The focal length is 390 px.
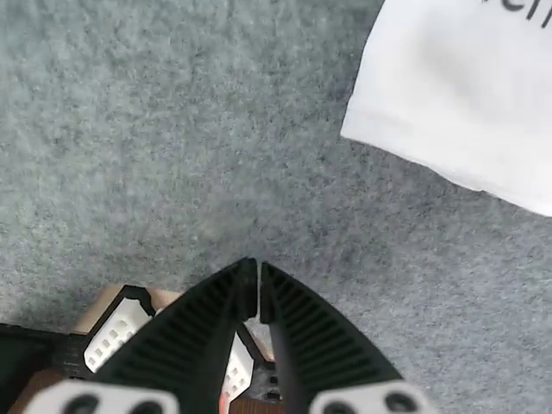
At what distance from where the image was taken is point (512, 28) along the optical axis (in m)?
0.144

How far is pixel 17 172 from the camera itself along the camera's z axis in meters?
0.216

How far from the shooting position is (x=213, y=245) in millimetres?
229

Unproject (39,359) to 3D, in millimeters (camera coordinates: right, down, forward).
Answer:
(-163, 110, 275)

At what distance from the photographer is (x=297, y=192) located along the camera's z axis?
0.209 meters

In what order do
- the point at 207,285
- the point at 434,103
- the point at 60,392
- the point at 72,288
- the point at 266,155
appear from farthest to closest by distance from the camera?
the point at 72,288 > the point at 266,155 > the point at 434,103 > the point at 207,285 > the point at 60,392

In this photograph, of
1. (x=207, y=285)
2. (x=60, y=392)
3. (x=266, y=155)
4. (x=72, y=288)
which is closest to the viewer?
(x=60, y=392)

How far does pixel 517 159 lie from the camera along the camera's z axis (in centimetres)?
16.4

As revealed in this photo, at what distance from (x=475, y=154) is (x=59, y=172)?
206 mm

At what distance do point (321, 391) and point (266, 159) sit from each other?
13.6cm

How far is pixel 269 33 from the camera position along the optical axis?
0.173m

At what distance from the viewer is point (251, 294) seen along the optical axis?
0.407 feet

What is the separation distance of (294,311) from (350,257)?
0.125 m

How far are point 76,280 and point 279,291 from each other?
7.32 inches

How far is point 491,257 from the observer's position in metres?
0.218

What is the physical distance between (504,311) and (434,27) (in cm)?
17.7

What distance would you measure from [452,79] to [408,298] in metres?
0.135

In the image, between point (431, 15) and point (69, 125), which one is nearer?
point (431, 15)

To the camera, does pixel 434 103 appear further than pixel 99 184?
No

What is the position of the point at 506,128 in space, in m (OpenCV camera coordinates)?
(0.095, -0.031, 0.160)

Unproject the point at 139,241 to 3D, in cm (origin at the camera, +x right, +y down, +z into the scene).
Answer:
(-7.9, 2.3, 23.2)

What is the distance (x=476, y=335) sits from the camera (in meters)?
0.246

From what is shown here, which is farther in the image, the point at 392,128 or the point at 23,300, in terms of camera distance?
the point at 23,300
